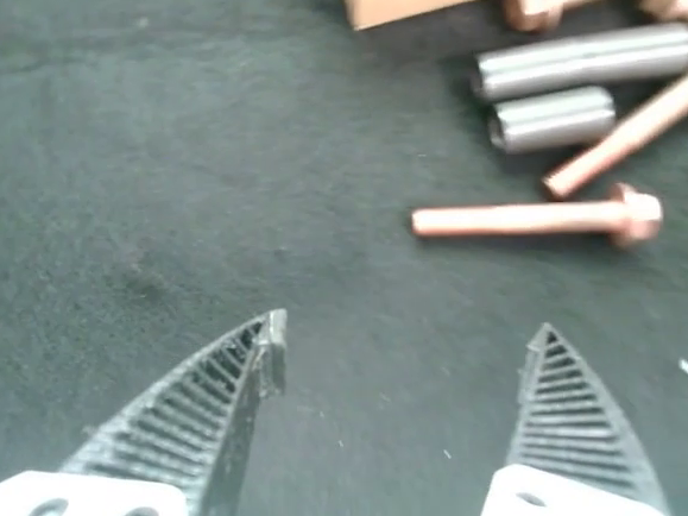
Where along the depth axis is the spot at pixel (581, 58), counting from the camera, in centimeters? 22 cm
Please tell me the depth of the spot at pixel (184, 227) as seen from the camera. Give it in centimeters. 23 cm
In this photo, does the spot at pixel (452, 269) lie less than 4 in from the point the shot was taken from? Nope
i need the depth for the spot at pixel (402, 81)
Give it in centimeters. 23 cm
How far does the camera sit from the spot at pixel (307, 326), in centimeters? 21 cm
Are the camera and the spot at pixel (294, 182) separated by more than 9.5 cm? Yep
